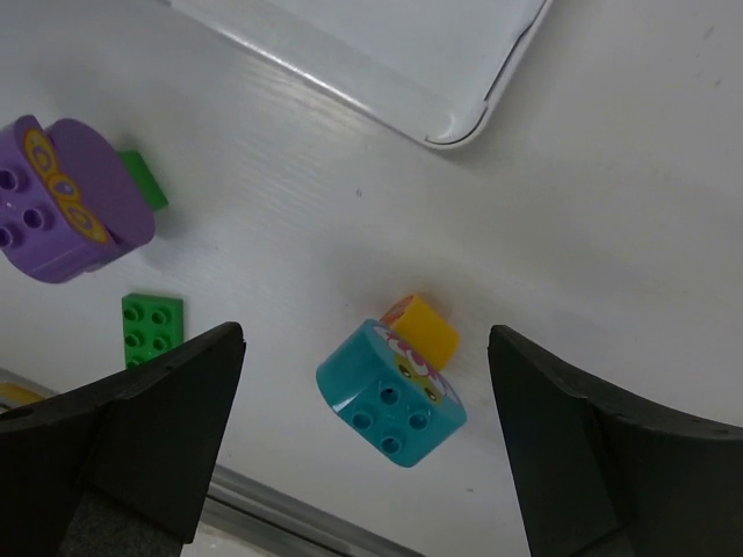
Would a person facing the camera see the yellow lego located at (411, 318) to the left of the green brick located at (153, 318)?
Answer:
Yes
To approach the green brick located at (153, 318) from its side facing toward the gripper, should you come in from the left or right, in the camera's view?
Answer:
Right
